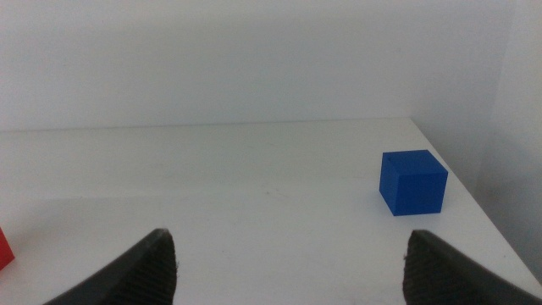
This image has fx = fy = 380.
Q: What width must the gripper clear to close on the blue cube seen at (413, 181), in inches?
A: 3 in
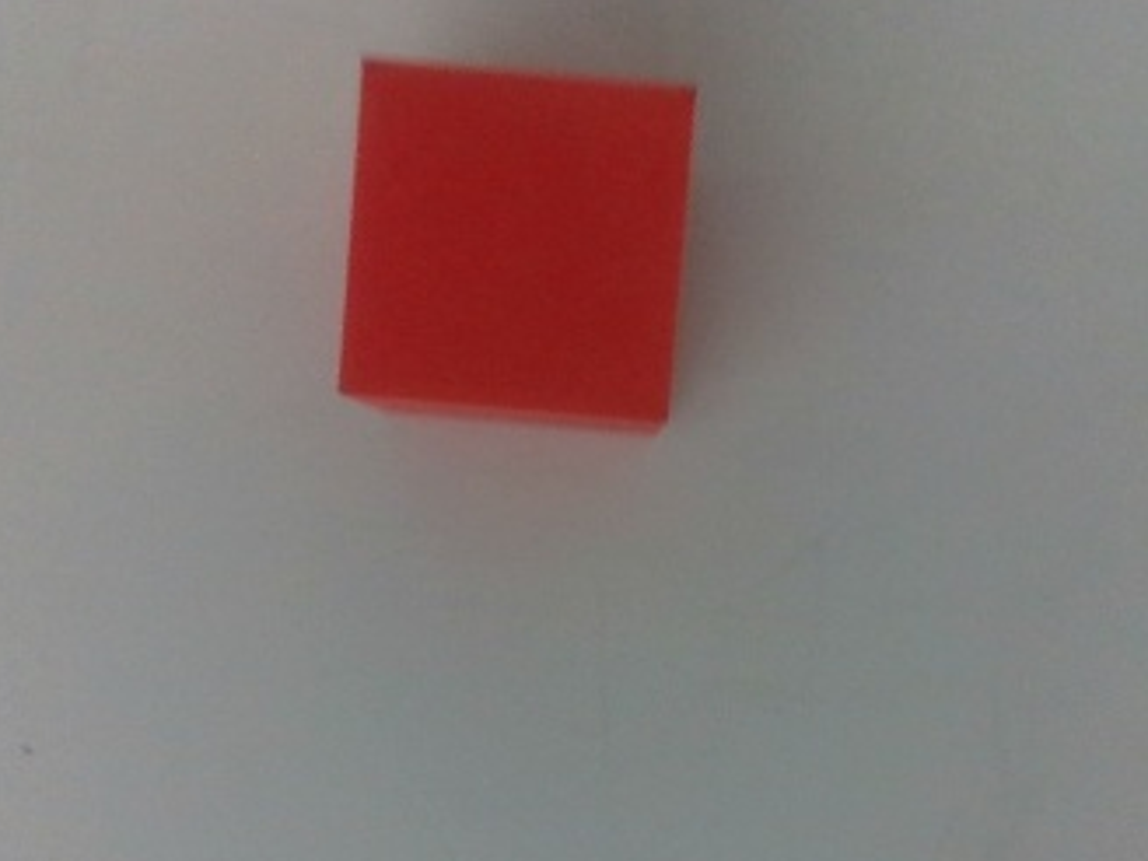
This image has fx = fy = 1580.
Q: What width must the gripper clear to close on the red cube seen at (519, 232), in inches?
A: 2 in
